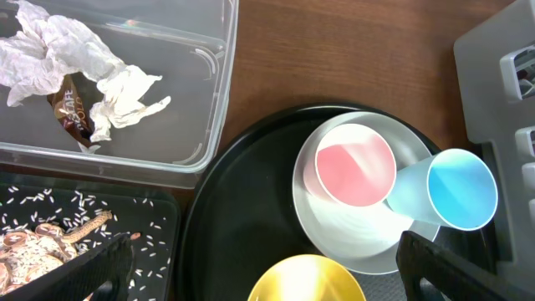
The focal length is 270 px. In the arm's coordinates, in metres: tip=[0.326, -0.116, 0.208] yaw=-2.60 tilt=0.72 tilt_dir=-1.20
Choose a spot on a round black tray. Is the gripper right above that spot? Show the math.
Round black tray: pixel (244, 233)
Going straight down, the gripper lands at: (237, 229)
Error right in the image: about 0.007 m
Error up in the image: about -0.004 m
Image right, in the arm's axes = (cos(yaw), sin(yaw)) = (cos(-2.60), sin(-2.60)) = (-0.857, -0.516)
Image up, in the arm's axes = (-sin(yaw), cos(yaw)) = (0.516, -0.857)
Move = error right * image right + error up * image up = 0.007 * (-0.857, -0.516) + (-0.004) * (0.516, -0.857) = (-0.008, 0.000) m
New position = tip + move = (0.326, -0.116) + (-0.008, 0.000) = (0.318, -0.116) m
Distance to move = sqrt((-0.008)^2 + 0.000^2) = 0.008 m
Lined up (within 0.02 m)? 0.008 < 0.02, so yes
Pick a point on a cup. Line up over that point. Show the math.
Cup: pixel (463, 181)
Going straight down, the gripper lands at: (237, 229)
Error right in the image: about 0.227 m
Error up in the image: about 0.050 m
Image right, in the arm's axes = (cos(yaw), sin(yaw)) = (cos(-2.60), sin(-2.60)) = (-0.857, -0.516)
Image up, in the arm's axes = (-sin(yaw), cos(yaw)) = (0.516, -0.857)
Move = error right * image right + error up * image up = 0.227 * (-0.857, -0.516) + 0.050 * (0.516, -0.857) = (-0.169, -0.160) m
New position = tip + move = (0.326, -0.116) + (-0.169, -0.160) = (0.157, -0.276) m
Distance to move = sqrt((-0.169)^2 + (-0.160)^2) = 0.233 m
Lined up before moving (within 0.02 m)? 0.233 >= 0.02, so no
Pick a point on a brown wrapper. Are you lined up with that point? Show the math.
Brown wrapper: pixel (65, 100)
Going straight down, the gripper lands at: (237, 229)
Error right in the image: about -0.180 m
Error up in the image: about 0.126 m
Image right, in the arm's axes = (cos(yaw), sin(yaw)) = (cos(-2.60), sin(-2.60)) = (-0.857, -0.516)
Image up, in the arm's axes = (-sin(yaw), cos(yaw)) = (0.516, -0.857)
Move = error right * image right + error up * image up = -0.180 * (-0.857, -0.516) + 0.126 * (0.516, -0.857) = (0.219, -0.015) m
New position = tip + move = (0.326, -0.116) + (0.219, -0.015) = (0.545, -0.131) m
Distance to move = sqrt(0.219^2 + (-0.015)^2) = 0.220 m
Lined up (within 0.02 m)? 0.220 >= 0.02, so no
